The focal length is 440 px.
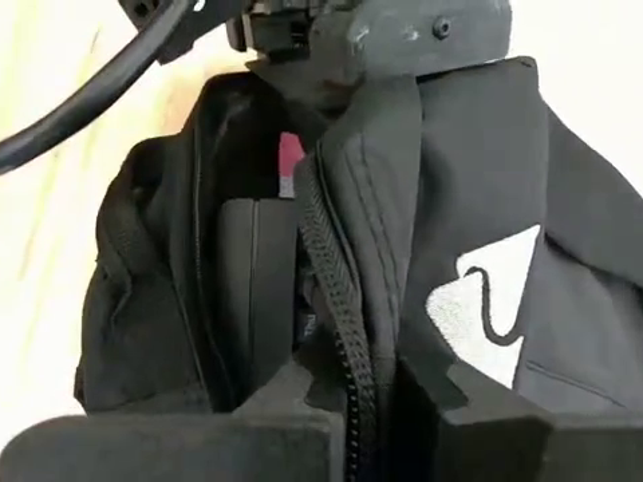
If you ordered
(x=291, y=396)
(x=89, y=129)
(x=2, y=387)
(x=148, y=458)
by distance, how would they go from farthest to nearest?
1. (x=89, y=129)
2. (x=2, y=387)
3. (x=291, y=396)
4. (x=148, y=458)

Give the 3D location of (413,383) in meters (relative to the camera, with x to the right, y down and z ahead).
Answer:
(0.014, 0.022, 0.067)

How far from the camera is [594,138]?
46.0 centimetres

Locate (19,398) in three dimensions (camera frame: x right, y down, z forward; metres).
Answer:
(-0.154, 0.080, 0.216)

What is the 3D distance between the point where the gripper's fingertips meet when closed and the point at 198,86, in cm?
22.8

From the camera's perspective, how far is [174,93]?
273 millimetres

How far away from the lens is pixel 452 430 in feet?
0.178

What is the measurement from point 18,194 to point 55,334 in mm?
77

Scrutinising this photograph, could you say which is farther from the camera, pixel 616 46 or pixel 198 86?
pixel 616 46

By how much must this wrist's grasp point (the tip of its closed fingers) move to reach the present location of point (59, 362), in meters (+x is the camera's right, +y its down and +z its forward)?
(-0.148, 0.045, 0.117)

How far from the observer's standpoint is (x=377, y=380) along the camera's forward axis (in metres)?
0.075

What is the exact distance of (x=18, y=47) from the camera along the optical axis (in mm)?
239

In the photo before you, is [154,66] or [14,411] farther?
[154,66]

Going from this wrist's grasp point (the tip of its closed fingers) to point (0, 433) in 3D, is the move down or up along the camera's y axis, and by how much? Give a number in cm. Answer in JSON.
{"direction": "down", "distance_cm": 7.6}

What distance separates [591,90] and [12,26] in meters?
0.520

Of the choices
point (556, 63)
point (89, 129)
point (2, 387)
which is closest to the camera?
point (2, 387)

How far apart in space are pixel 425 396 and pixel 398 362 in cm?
1.3

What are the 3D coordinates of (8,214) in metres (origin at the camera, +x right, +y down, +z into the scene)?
(-0.166, -0.014, 0.225)

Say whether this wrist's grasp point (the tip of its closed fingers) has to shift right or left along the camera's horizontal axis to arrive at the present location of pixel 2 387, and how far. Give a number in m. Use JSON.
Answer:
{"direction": "left", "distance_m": 0.170}

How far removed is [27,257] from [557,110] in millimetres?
469

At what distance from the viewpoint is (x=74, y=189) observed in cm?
24.1

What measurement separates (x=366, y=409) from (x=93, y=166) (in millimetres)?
234

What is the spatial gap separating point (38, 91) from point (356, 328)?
0.826 ft

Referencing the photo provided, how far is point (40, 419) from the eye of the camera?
21.9cm

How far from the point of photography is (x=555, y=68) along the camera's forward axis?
1.468ft

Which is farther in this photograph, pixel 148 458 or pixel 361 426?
pixel 361 426

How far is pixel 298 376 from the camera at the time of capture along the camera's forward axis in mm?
67
